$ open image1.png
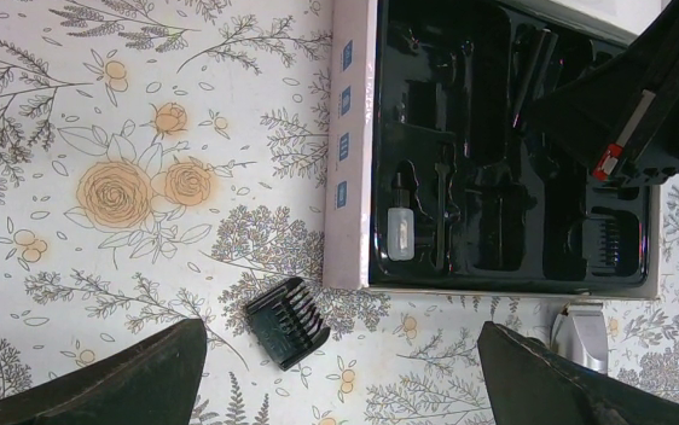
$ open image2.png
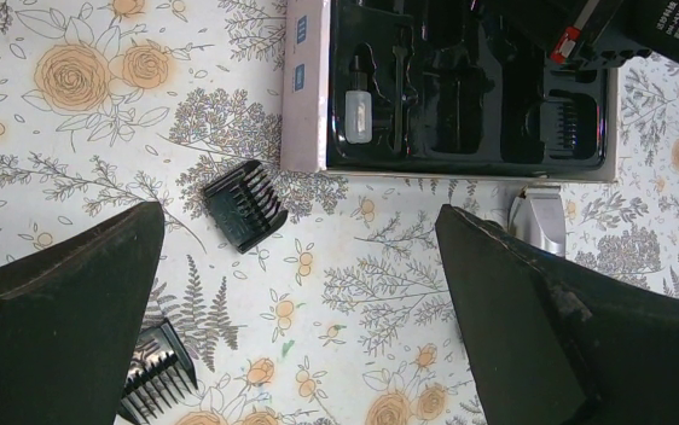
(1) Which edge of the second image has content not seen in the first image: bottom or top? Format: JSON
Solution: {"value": "bottom"}
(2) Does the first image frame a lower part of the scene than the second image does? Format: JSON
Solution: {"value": "no"}
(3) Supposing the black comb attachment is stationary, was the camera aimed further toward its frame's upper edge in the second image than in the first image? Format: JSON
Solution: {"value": "no"}
